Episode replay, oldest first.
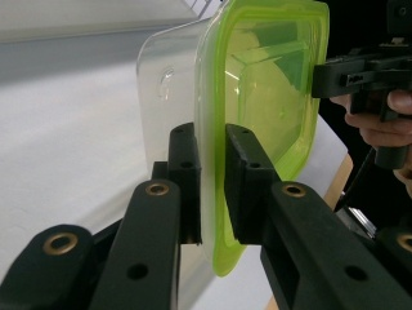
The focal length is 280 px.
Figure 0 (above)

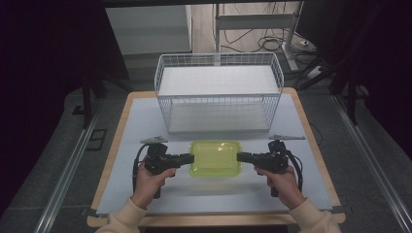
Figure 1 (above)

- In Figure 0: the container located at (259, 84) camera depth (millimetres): 179
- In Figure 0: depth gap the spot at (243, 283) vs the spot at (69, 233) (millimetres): 173
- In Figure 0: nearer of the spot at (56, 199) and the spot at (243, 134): spot at (243, 134)
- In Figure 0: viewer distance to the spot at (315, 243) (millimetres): 57
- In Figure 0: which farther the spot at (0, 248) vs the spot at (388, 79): spot at (388, 79)
